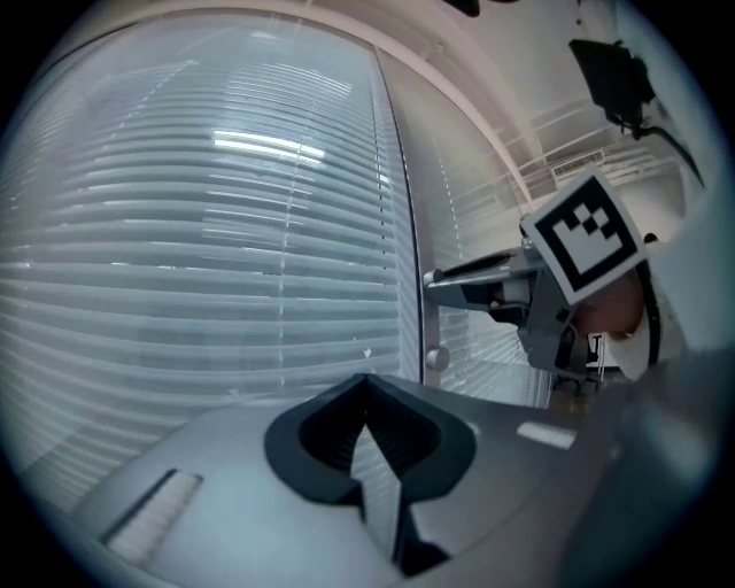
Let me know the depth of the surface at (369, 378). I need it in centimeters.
10 centimeters
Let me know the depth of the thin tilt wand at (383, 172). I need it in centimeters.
20 centimeters
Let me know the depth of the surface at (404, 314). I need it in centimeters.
19 centimeters
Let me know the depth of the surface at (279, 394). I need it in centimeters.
12 centimeters
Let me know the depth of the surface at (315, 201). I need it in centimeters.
15 centimeters
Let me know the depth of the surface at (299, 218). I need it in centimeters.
14 centimeters
